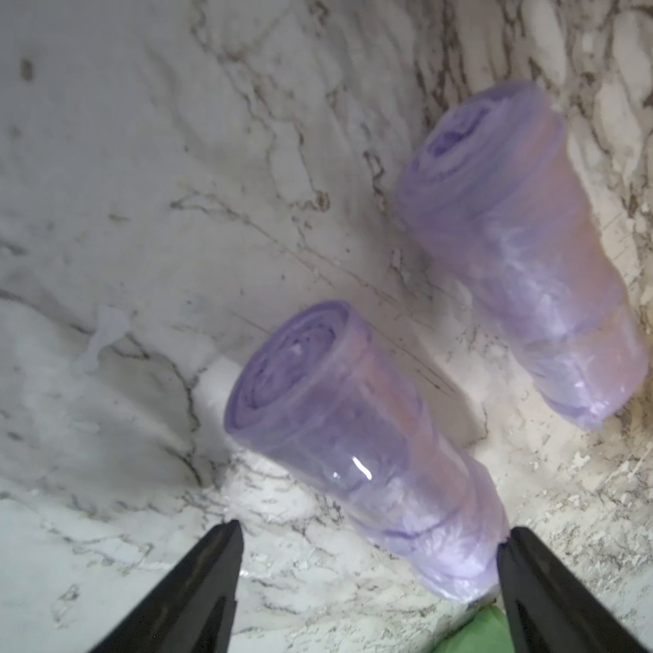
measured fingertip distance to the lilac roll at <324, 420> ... 1.6 in
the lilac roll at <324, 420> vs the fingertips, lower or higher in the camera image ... higher
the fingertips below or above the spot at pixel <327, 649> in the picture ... above
